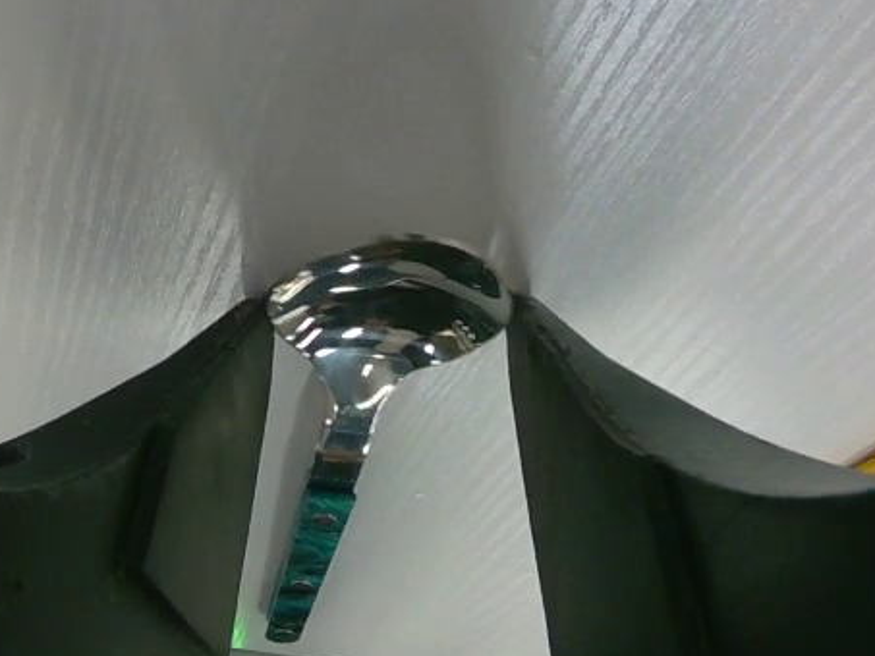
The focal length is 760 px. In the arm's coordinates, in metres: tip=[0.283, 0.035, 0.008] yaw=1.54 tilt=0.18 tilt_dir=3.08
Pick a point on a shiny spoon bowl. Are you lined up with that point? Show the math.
Shiny spoon bowl: at (373, 311)
Where the gripper would land: (387, 314)
Gap right in the picture ≈ -0.002 m
Gap up in the picture ≈ 0.009 m
Picture right, in the arm's axes = (cos(yaw), sin(yaw)) = (cos(1.54), sin(1.54)) = (0.031, 1.000)
Picture up, in the arm's axes = (-sin(yaw), cos(yaw)) = (-1.000, 0.031)
Move = gap right × picture right + gap up × picture up = -0.002 × (0.031, 1.000) + 0.009 × (-1.000, 0.031) = (-0.009, -0.002) m
Goal = tip + move = (0.283, 0.035) + (-0.009, -0.002) = (0.274, 0.033) m
Distance to move = √((-0.009)² + (-0.002)²) = 0.009 m
Lined up (within 0.02 m)? 0.009 < 0.02, so yes
